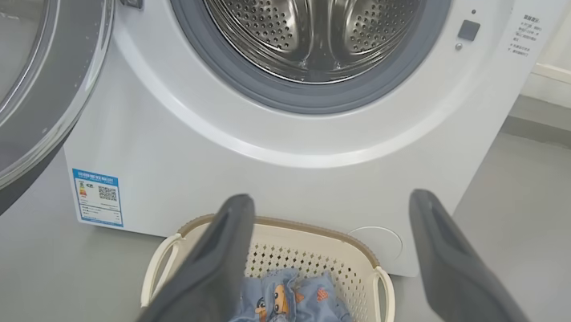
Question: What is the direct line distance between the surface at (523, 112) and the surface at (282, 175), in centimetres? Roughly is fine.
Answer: 107

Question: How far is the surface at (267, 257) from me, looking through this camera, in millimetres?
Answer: 626

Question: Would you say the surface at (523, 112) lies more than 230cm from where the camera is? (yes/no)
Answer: No.

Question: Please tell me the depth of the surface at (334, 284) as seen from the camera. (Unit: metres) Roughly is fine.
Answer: 0.63

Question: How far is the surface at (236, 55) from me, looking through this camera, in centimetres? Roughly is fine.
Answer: 52

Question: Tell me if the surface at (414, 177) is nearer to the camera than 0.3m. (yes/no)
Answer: No.

